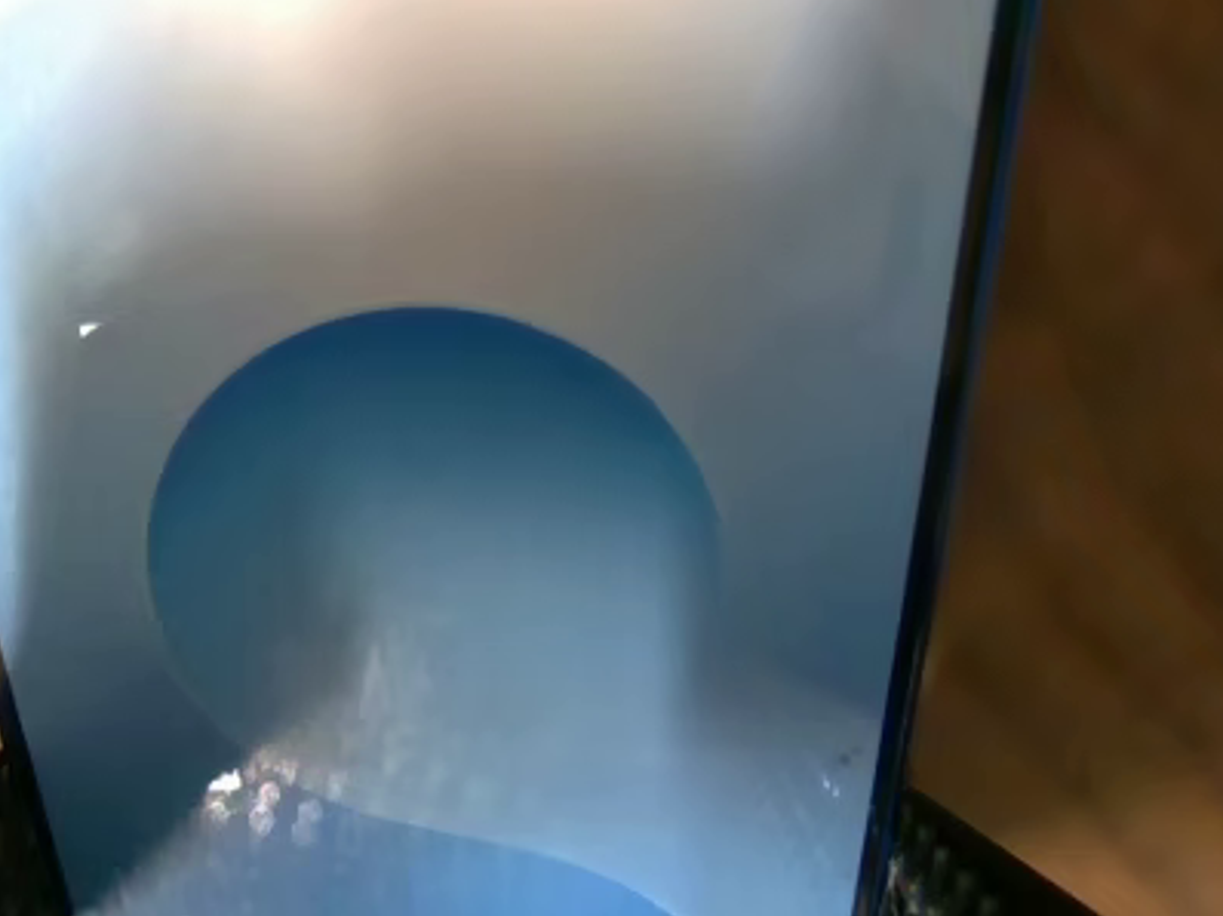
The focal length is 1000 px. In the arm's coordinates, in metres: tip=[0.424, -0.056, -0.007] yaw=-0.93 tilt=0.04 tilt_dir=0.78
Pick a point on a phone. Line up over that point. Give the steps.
Phone: pixel (428, 253)
Spot straight below the gripper: (455, 840)
Gap right in the image ≈ -0.003 m
Gap up in the image ≈ 0.057 m
Image right, in the arm's axes = (cos(yaw), sin(yaw)) = (cos(-0.93), sin(-0.93)) = (0.598, -0.802)
Image up, in the arm's axes = (-sin(yaw), cos(yaw)) = (0.802, 0.598)
Move = gap right × image right + gap up × image up = -0.003 × (0.598, -0.802) + 0.057 × (0.802, 0.598) = (0.044, 0.036) m
Target = tip + move = (0.424, -0.056) + (0.044, 0.036) = (0.468, -0.020) m
Distance to move = √(0.044² + 0.036²) = 0.057 m
Lined up to begin with (within 0.02 m)? 0.057 ≥ 0.02, so no
